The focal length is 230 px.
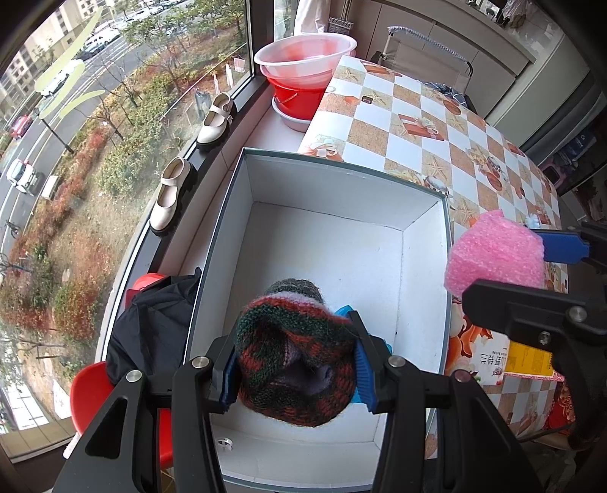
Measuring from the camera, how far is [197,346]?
158 mm

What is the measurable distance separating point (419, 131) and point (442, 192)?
134 millimetres

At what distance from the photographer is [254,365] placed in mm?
80

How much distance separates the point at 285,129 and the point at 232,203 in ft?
3.237

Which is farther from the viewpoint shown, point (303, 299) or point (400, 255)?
point (400, 255)

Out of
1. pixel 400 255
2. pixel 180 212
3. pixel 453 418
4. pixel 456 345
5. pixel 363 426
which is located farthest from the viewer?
pixel 180 212

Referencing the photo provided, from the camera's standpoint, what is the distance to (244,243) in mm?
266

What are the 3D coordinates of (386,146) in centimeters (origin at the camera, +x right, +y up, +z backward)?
(14.4, 18.2, -32.6)

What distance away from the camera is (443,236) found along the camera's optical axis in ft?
0.627

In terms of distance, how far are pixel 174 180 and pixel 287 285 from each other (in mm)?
637

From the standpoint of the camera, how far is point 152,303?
0.400 meters

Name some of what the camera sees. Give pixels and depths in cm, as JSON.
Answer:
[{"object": "open white-lined cardboard box", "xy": [334, 197], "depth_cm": 24.7}, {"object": "red-and-green knitted woollen hat", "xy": [296, 357], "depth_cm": 8.6}]

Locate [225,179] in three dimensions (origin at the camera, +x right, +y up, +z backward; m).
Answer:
(-0.304, 0.335, -0.912)

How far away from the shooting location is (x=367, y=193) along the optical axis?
22.5 centimetres

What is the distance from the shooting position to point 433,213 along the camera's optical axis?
0.213 meters

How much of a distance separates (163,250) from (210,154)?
1.226 feet

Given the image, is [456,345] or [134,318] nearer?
[456,345]

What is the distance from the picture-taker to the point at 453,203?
12.22 inches
